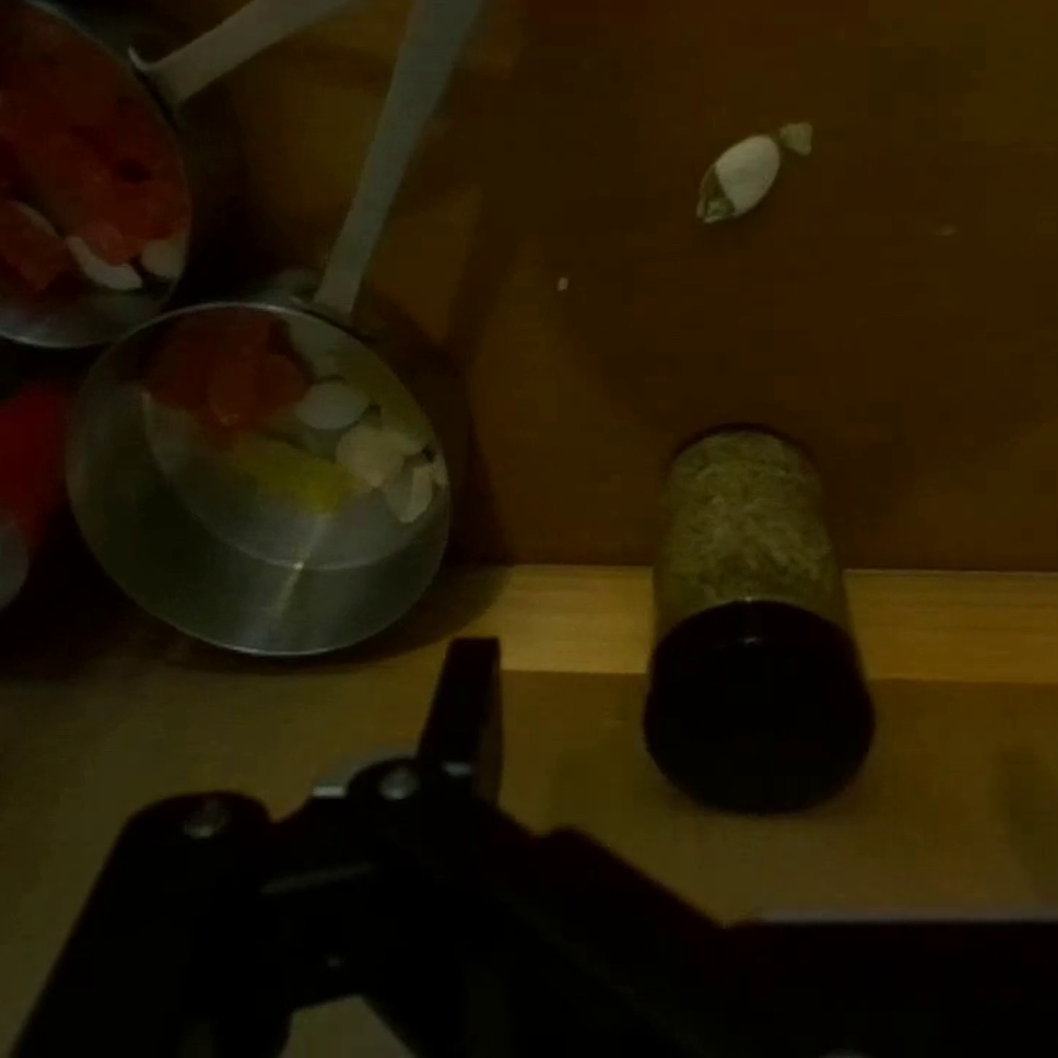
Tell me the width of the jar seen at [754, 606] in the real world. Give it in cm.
Maybe 4.1cm.
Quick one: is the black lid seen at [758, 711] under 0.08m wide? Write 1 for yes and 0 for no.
1
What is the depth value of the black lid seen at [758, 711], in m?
It's roughly 0.223m from the lens.
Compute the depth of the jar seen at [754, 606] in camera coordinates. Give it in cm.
22.3cm.
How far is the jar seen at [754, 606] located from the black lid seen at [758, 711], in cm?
I'd say 2.2cm.
